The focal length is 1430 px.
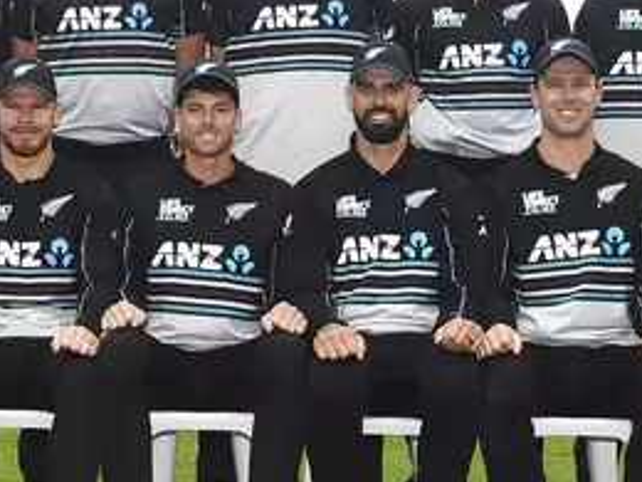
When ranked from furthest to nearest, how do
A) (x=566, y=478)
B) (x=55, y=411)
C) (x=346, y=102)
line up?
(x=566, y=478) > (x=346, y=102) > (x=55, y=411)

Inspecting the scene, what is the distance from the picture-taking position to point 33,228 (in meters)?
5.12

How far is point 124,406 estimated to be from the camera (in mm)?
4736

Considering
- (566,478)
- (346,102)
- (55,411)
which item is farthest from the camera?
(566,478)

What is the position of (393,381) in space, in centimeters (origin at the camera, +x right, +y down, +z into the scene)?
(25, 48, 489)

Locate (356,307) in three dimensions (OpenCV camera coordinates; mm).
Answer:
(127, 238, 5141)

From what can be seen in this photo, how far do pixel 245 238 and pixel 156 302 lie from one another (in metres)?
0.40

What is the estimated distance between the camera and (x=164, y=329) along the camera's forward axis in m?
5.13

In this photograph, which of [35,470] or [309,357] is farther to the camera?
[35,470]

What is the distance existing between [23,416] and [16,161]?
975mm

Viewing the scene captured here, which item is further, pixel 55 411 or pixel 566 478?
pixel 566 478

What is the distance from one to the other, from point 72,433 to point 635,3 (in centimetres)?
280

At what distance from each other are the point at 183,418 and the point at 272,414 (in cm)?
35

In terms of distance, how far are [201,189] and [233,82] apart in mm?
404

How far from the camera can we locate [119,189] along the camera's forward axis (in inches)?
215

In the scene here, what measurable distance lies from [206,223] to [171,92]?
0.88m

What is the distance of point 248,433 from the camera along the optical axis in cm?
490

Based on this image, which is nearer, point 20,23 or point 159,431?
point 159,431

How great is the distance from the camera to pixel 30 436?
597 cm

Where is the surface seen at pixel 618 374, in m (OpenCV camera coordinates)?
(1.01, 0.45, 4.89)

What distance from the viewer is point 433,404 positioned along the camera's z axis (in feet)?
15.5

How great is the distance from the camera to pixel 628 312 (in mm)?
5103

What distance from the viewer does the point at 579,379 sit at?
16.0 feet
